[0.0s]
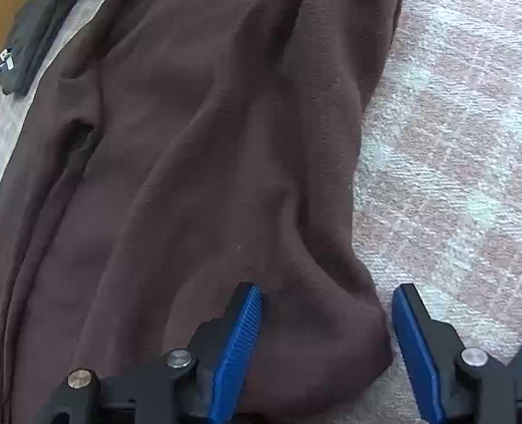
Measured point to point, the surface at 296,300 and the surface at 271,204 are 3.9 centimetres apart.
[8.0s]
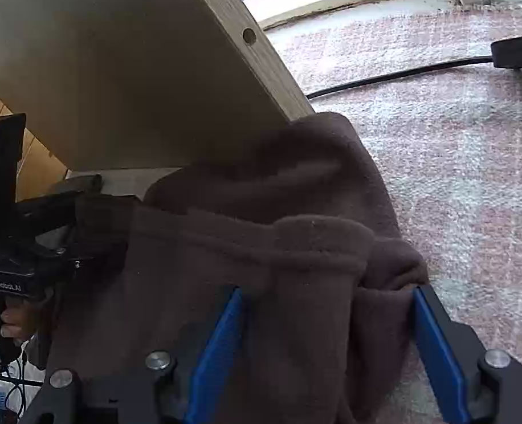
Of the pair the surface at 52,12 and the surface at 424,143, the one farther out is the surface at 52,12.
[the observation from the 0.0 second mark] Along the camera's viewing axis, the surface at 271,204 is 14.0 centimetres out.
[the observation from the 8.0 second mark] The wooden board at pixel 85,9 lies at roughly 15.2 centimetres from the camera.
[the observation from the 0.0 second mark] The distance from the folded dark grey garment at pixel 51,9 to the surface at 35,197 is 29.2 centimetres.
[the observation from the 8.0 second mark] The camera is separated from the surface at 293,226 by 13.5 centimetres.
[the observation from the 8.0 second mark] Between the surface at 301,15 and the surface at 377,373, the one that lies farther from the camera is the surface at 301,15.
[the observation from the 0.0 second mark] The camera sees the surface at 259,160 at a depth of 14.7 centimetres.
